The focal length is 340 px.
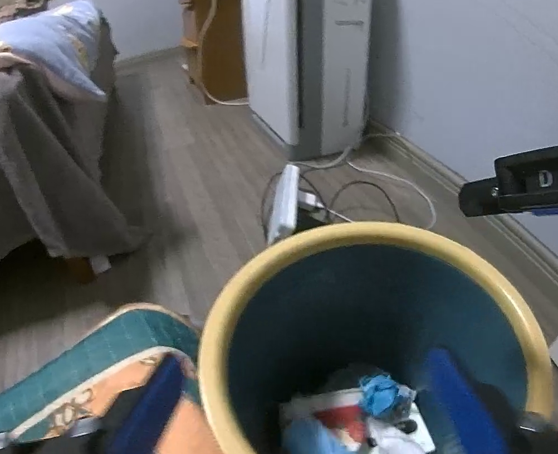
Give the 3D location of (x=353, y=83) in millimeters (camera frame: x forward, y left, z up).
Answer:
(857, -194, 391)

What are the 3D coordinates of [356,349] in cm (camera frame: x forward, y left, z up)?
(38.5, -9.2, -14.6)

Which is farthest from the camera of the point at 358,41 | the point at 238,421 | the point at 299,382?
the point at 358,41

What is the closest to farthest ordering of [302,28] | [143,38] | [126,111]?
[302,28] < [126,111] < [143,38]

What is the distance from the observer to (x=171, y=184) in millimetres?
894

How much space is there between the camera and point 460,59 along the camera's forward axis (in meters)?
0.606

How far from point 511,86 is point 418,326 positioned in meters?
0.517

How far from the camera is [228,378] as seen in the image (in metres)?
0.210

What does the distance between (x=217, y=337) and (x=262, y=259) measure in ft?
0.260

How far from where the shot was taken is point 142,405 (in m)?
0.078

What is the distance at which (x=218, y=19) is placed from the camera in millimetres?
1167

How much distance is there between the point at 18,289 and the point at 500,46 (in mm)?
1152

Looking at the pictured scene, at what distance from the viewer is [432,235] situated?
28.8cm

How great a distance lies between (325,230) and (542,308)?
0.526 meters

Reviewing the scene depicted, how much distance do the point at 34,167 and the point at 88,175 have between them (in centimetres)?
12.3

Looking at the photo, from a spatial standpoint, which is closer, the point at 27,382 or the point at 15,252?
the point at 27,382

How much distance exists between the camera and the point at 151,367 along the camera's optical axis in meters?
0.235

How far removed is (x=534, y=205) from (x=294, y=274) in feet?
0.713

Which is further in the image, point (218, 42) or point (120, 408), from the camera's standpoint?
point (218, 42)

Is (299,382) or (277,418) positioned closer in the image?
(277,418)

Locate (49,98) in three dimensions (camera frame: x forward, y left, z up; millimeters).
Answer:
(466, 398, 230)

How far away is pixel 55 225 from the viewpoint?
1.552 ft

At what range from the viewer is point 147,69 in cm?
223.4
